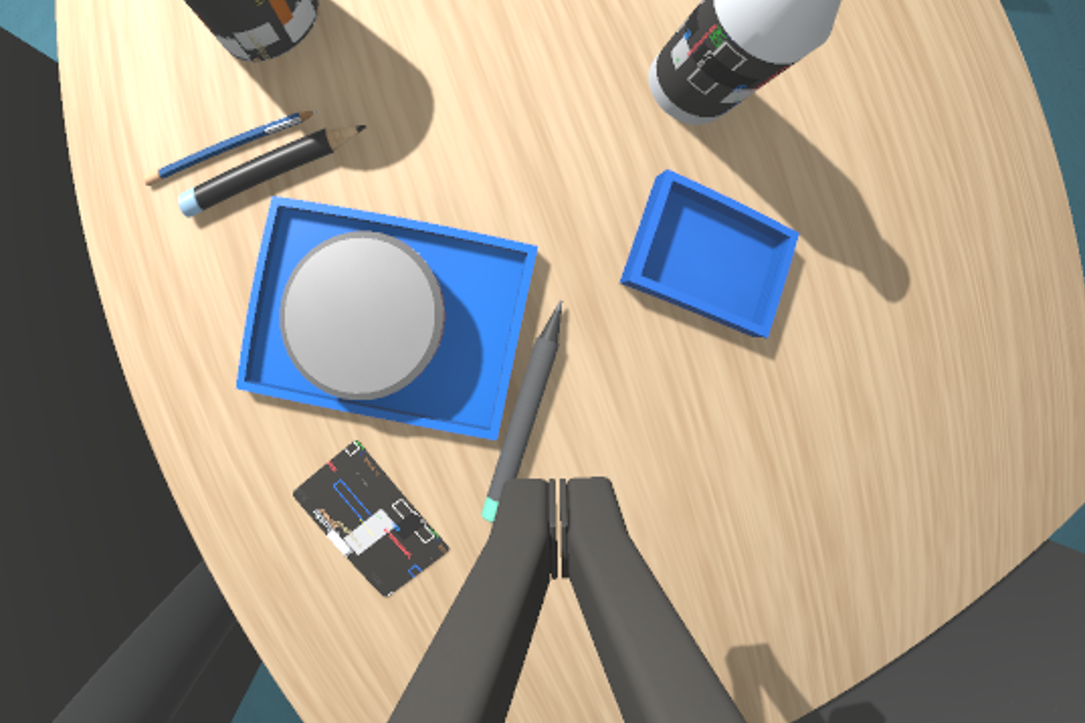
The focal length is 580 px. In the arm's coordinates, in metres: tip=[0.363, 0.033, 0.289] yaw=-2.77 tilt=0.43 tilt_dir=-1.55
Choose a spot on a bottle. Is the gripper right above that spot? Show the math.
Bottle: at (758, 21)
Spot straight below the gripper: (500, 394)
Gap right in the image ~ 0.105 m
Gap up in the image ~ 0.170 m
Image right, in the arm's axes = (cos(yaw), sin(yaw)) = (cos(-2.77), sin(-2.77)) = (-0.932, -0.363)
Image up, in the arm's axes = (-sin(yaw), cos(yaw)) = (0.363, -0.932)
Move = gap right * image right + gap up * image up = 0.105 * (-0.932, -0.363) + 0.170 * (0.363, -0.932) = (-0.036, -0.197) m
New position = tip + move = (0.363, 0.033) + (-0.036, -0.197) = (0.327, -0.164) m
Length of the move = sqrt((-0.036)**2 + (-0.197)**2) = 0.200 m
Lined up (within 0.02 m)? 0.200 >= 0.02, so no
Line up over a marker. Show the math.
Marker: at (524, 410)
Spot straight below the gripper: (500, 394)
Gap right in the image ~ 0.013 m
Gap up in the image ~ -0.009 m
Image right, in the arm's axes = (cos(yaw), sin(yaw)) = (cos(-2.77), sin(-2.77)) = (-0.932, -0.363)
Image up, in the arm's axes = (-sin(yaw), cos(yaw)) = (0.363, -0.932)
Move = gap right * image right + gap up * image up = 0.013 * (-0.932, -0.363) + (-0.009) * (0.363, -0.932) = (-0.015, 0.004) m
New position = tip + move = (0.363, 0.033) + (-0.015, 0.004) = (0.348, 0.037) m
Length of the move = sqrt((-0.015)**2 + 0.004**2) = 0.016 m
Lined up before moving (within 0.02 m)? 0.016 < 0.02, so yes
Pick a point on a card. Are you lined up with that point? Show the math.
Card: at (370, 520)
Spot straight below the gripper: (500, 394)
Gap right in the image ~ -0.080 m
Gap up in the image ~ -0.072 m
Image right, in the arm's axes = (cos(yaw), sin(yaw)) = (cos(-2.77), sin(-2.77)) = (-0.932, -0.363)
Image up, in the arm's axes = (-sin(yaw), cos(yaw)) = (0.363, -0.932)
Move = gap right * image right + gap up * image up = -0.080 * (-0.932, -0.363) + (-0.072) * (0.363, -0.932) = (0.048, 0.096) m
New position = tip + move = (0.363, 0.033) + (0.048, 0.096) = (0.411, 0.129) m
Length of the move = sqrt(0.048**2 + 0.096**2) = 0.107 m
Lined up (within 0.02 m)? 0.107 >= 0.02, so no
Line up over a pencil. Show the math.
Pencil: at (227, 146)
Spot straight below the gripper: (500, 394)
Gap right in the image ~ -0.156 m
Gap up in the image ~ 0.150 m
Image right, in the arm's axes = (cos(yaw), sin(yaw)) = (cos(-2.77), sin(-2.77)) = (-0.932, -0.363)
Image up, in the arm's axes = (-sin(yaw), cos(yaw)) = (0.363, -0.932)
Move = gap right * image right + gap up * image up = -0.156 * (-0.932, -0.363) + 0.150 * (0.363, -0.932) = (0.200, -0.083) m
New position = tip + move = (0.363, 0.033) + (0.200, -0.083) = (0.563, -0.050) m
Length of the move = sqrt(0.200**2 + (-0.083)**2) = 0.217 m
Lined up before moving (within 0.02 m)? 0.217 >= 0.02, so no
